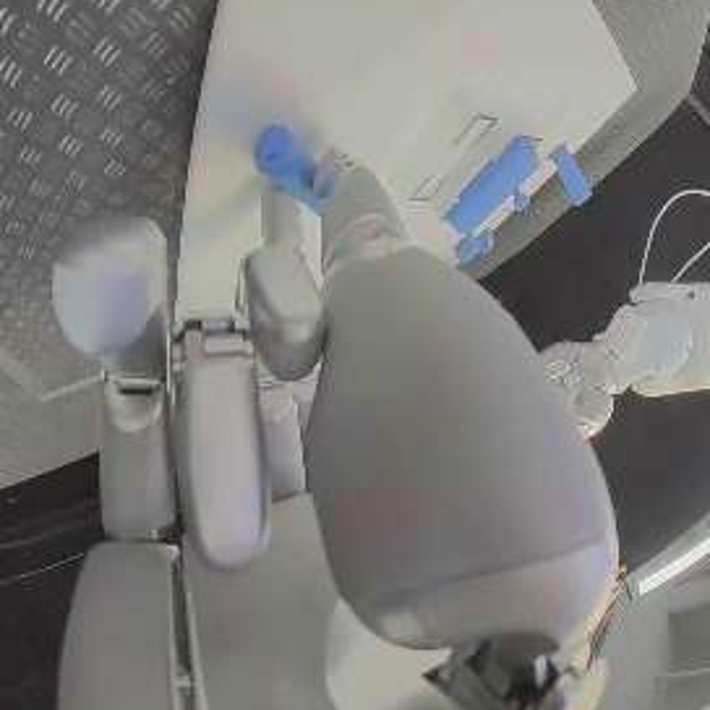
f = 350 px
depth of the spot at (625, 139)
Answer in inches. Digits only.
15.2
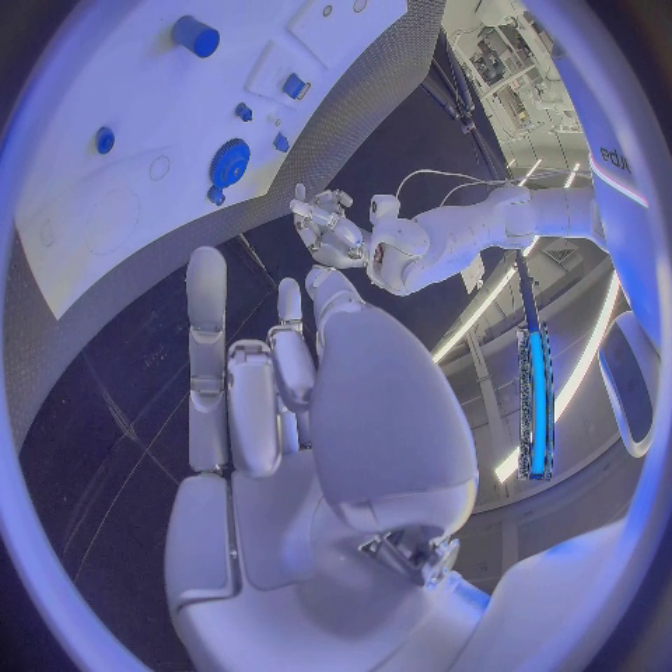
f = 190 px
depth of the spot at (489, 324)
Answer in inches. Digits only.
88.2
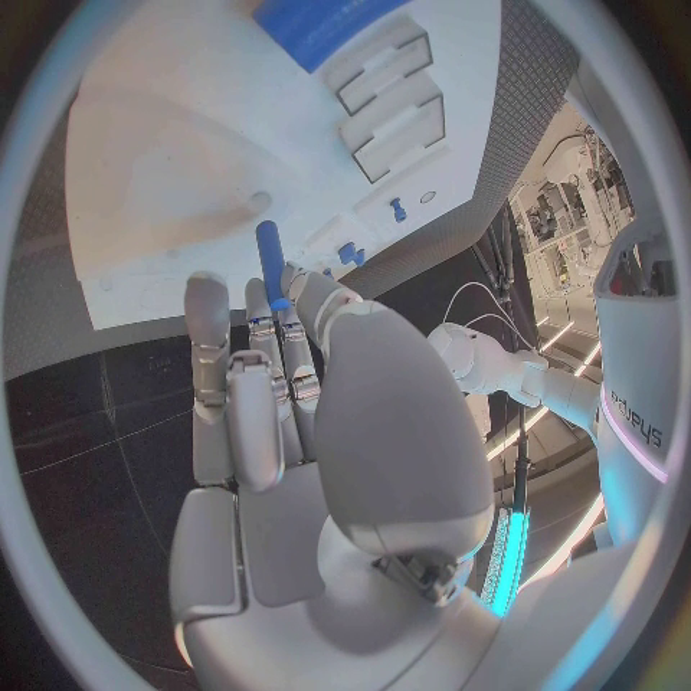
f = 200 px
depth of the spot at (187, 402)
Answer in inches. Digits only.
23.9
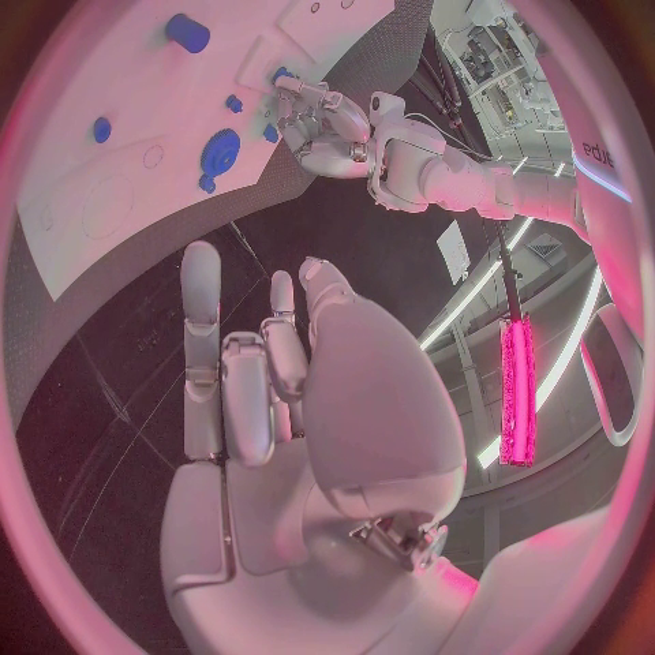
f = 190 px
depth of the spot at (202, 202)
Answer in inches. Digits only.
9.6
